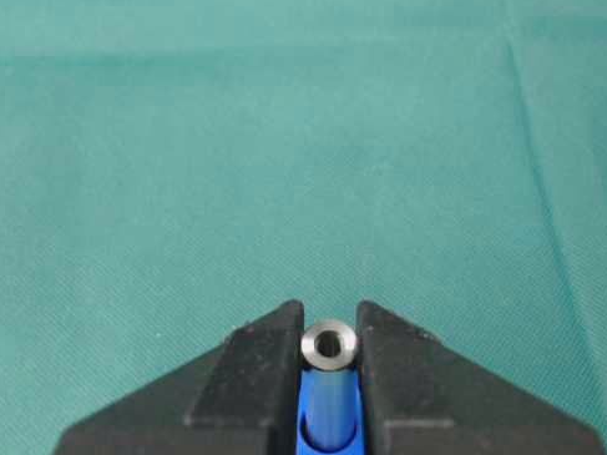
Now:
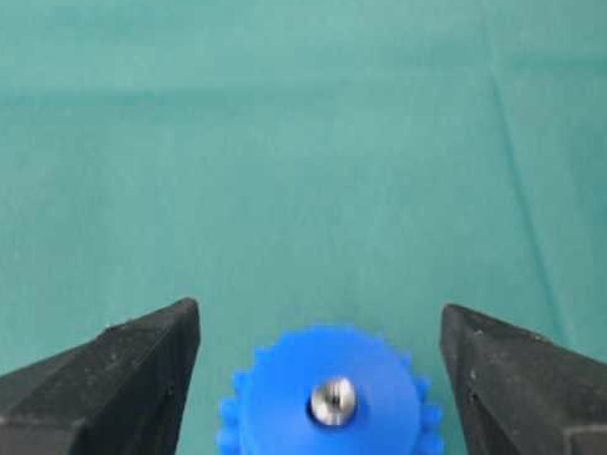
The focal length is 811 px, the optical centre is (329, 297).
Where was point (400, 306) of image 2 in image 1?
[405, 300]
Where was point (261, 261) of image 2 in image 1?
[254, 248]
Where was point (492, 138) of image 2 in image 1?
[508, 111]
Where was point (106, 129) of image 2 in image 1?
[85, 97]
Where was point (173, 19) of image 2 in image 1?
out of view
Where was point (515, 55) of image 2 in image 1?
[534, 16]
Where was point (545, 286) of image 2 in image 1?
[562, 279]
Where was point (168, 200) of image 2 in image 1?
[153, 179]
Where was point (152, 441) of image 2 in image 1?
on the gripper
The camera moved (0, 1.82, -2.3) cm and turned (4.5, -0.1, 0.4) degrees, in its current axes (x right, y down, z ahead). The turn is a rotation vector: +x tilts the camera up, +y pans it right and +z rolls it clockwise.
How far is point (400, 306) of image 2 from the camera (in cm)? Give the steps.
In image 1: (405, 300)
Lens distortion: small
With the camera's turn undone = (405, 300) rotated by (-4.5, 0.1, -0.4) degrees = (407, 363)
Shift in y = 363 - 306 = 57 px
Pixels from centre = 363 - 297 = 66 px
Depth = (focal length · move down - pixels from centre · move ahead) / shift = (811 · 1.82 - 66 · (-2.3)) / 57 = (1476.02 - (-151.8)) / 57 = 1627.82 / 57 = 28.6 cm
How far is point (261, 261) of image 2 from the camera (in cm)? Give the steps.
In image 1: (254, 248)
Lens distortion: small
With the camera's turn undone = (254, 248) rotated by (-4.5, 0.1, -0.4) degrees = (255, 312)
Shift in y = 312 - 261 = 51 px
Pixels from centre = 312 - 297 = 15 px
Depth = (focal length · move down - pixels from centre · move ahead) / shift = (811 · 1.82 - 15 · (-2.3)) / 51 = (1476.02 - (-34.5)) / 51 = 1510.52 / 51 = 29.6 cm
